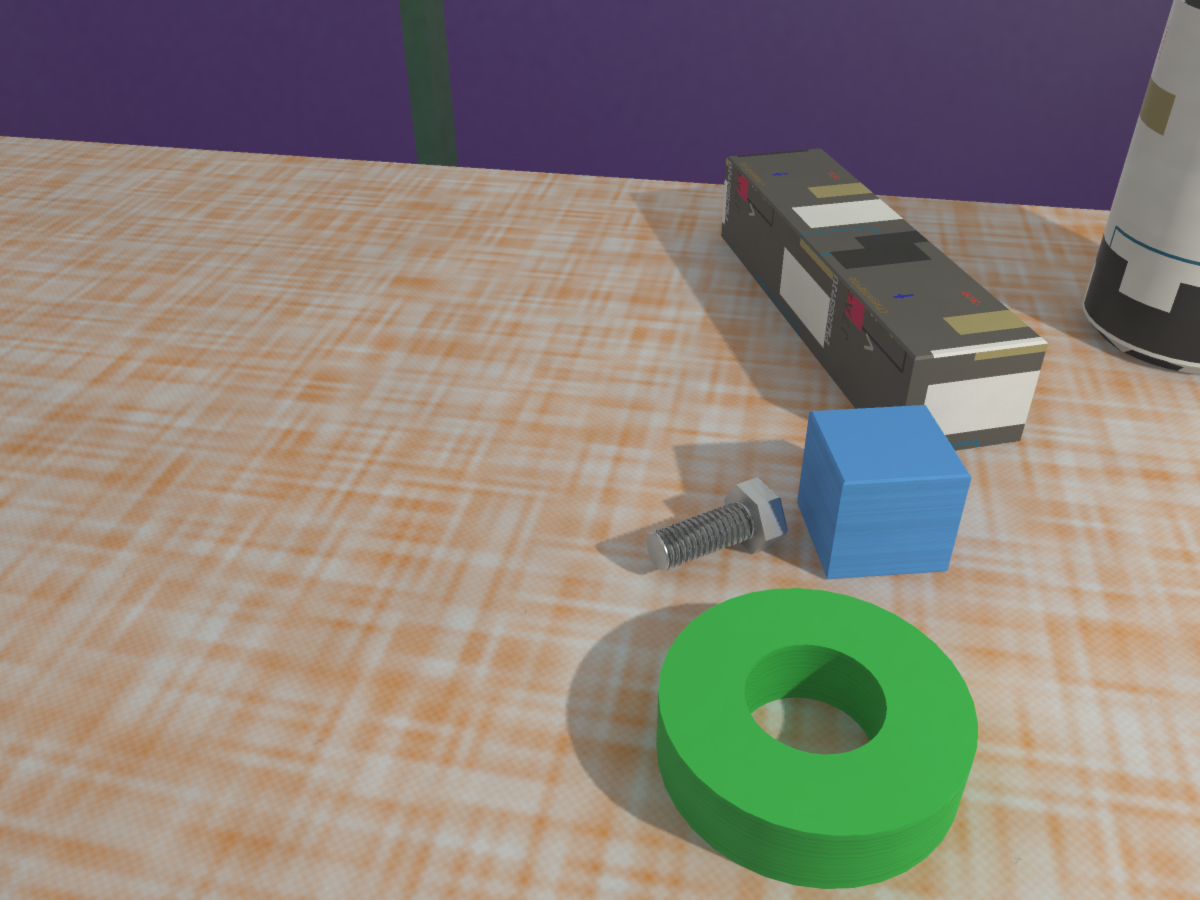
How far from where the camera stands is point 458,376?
383mm

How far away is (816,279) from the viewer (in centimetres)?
37.9

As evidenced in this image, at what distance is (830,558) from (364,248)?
11.27 inches

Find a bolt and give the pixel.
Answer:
[722, 527]

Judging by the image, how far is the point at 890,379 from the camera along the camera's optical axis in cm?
33.2

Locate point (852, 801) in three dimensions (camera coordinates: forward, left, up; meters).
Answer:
(0.210, -0.052, -0.072)

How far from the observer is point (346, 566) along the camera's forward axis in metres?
0.297

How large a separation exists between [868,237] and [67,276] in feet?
1.134

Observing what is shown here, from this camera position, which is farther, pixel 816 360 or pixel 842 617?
pixel 816 360

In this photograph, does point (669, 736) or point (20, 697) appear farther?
point (20, 697)

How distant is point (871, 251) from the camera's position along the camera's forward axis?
0.377m

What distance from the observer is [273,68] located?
10.614 feet

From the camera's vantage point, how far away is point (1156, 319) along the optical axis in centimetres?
37.2

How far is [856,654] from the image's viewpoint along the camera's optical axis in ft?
0.796

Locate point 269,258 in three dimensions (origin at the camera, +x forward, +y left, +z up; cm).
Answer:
(46.8, 15.2, 8.8)

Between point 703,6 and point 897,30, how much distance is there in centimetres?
75.3

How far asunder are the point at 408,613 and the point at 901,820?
0.140 m

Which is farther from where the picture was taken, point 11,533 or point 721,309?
point 721,309
